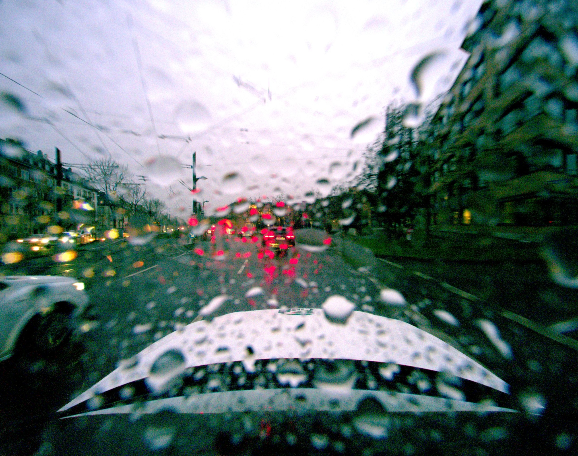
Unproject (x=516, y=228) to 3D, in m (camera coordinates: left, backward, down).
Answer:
(-16.55, -16.03, 0.14)

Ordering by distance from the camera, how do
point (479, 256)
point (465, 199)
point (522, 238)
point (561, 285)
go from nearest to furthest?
point (561, 285), point (479, 256), point (522, 238), point (465, 199)

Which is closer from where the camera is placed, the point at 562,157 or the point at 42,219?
the point at 42,219

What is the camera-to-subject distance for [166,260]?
58.3 feet

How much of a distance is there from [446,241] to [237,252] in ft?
47.1

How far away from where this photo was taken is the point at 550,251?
10.8 metres

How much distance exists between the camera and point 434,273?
6515 mm

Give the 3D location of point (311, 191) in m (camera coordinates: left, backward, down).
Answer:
(-2.21, -25.67, -4.18)

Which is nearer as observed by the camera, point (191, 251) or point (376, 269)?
point (376, 269)

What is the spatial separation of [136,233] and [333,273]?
46408 mm

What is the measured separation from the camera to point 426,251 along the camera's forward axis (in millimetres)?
10973

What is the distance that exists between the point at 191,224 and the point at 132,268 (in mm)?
10843

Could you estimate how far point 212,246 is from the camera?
1930 cm

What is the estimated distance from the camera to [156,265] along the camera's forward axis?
894 centimetres

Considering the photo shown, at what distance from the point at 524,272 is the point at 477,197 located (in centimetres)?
2025

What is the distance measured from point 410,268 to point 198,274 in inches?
664

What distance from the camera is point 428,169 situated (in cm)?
1304

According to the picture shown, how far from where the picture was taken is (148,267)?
329 inches

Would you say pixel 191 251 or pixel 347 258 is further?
pixel 191 251

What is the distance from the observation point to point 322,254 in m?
11.8

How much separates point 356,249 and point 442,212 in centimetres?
2661

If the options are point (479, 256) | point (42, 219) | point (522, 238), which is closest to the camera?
point (479, 256)

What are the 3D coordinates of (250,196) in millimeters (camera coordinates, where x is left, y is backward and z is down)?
(9339, -47771, -6515)
